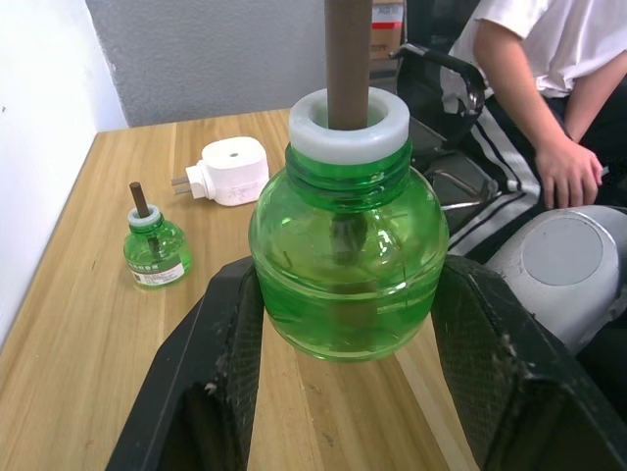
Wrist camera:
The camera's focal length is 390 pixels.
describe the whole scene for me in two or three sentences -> a black two-fingered gripper is holding a green translucent bottle with a white collar and a brown stick poking out the top, above a wooden table. a similar bottle and a white plug-in device sit on the table. on the right, someone in a white top and dark bottoms with white stripes is sitting near a black chair and a rounded white and grey object.
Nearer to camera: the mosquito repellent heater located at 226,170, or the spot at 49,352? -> spot at 49,352
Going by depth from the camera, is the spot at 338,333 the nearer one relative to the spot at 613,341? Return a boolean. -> true
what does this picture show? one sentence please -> a gripper holds up a green bottle with a brown stick in it over a wooden table, with another bottle like it and a white plug-in device behind, and a person sitting off to the right.
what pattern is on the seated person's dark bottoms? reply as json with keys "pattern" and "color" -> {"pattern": "stripes", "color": "white"}
